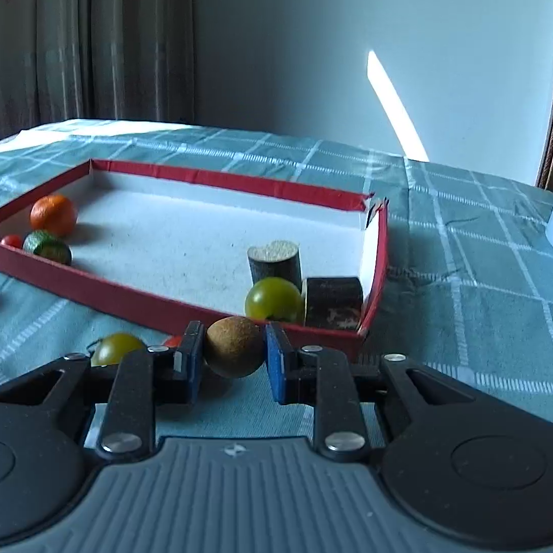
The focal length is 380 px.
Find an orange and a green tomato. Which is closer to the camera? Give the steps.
Orange: at (53, 214), depth ≈ 30.3 cm
Green tomato: at (273, 299), depth ≈ 21.3 cm
Depths: 21.3 < 30.3
Closer to the camera: green tomato
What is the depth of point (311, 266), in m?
0.292
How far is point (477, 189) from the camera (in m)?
0.475
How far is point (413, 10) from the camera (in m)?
0.825
